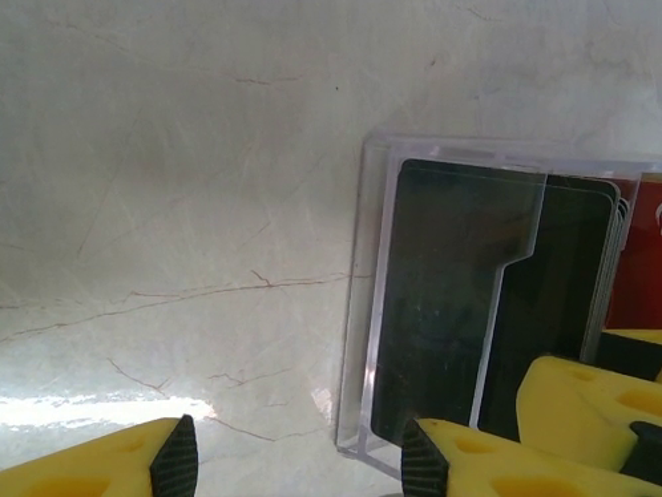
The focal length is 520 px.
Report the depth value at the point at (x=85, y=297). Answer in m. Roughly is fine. Approx. 0.11 m.
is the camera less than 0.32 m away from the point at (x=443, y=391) Yep.
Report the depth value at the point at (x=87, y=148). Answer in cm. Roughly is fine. Approx. 11 cm.
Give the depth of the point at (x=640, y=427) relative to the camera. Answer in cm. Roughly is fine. Approx. 9 cm.
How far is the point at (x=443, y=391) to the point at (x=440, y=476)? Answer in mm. Approx. 84 mm.
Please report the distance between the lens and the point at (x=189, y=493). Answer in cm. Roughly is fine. Approx. 9 cm.
